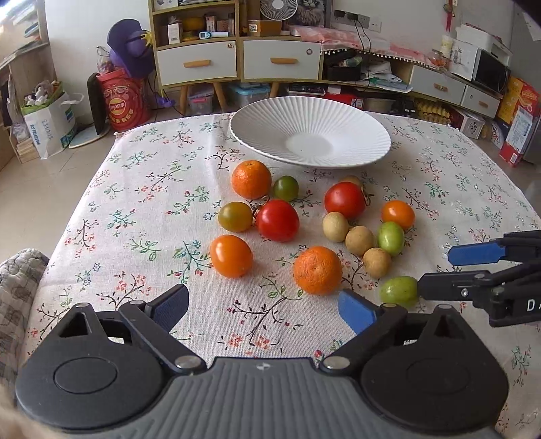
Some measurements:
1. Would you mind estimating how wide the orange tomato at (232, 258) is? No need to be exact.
About 3 cm
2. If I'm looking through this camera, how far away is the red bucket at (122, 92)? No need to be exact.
About 96 cm
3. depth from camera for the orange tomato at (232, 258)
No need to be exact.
About 19 cm
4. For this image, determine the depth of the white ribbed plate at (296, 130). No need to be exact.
About 34 cm
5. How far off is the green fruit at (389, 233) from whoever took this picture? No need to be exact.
About 20 cm
